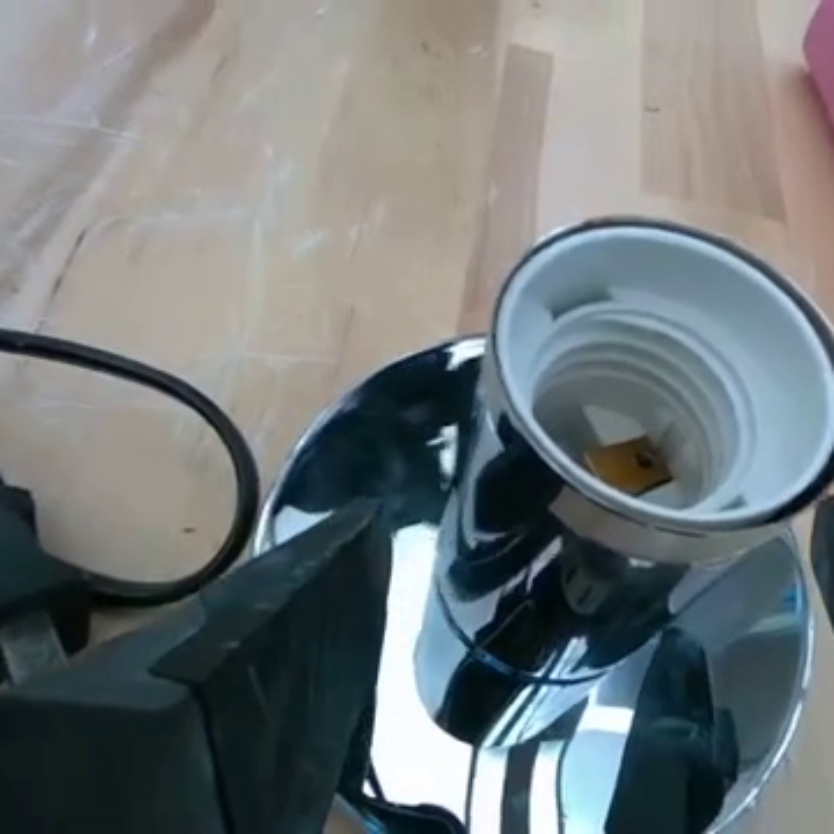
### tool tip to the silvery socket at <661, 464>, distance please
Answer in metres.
0.015 metres.

